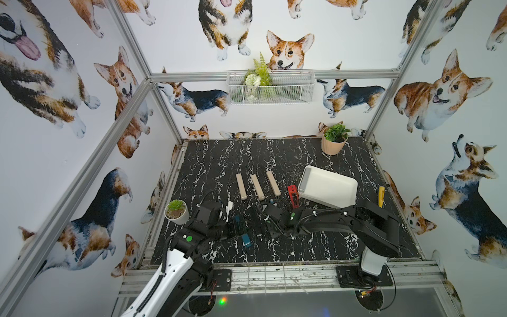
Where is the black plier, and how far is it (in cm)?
(258, 229), 88.0 cm
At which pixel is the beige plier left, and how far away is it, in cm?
(242, 189), 98.3 cm
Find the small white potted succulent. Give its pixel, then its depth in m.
(177, 211), 0.848 m
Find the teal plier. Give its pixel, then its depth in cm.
(247, 242), 82.4 cm
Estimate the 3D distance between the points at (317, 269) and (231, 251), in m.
0.359
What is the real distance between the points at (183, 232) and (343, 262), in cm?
64.7
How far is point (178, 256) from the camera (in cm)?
50.5
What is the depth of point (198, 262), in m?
0.675
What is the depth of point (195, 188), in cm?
102.6
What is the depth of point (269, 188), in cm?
101.6
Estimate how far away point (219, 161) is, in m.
1.137
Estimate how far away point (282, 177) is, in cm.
105.9
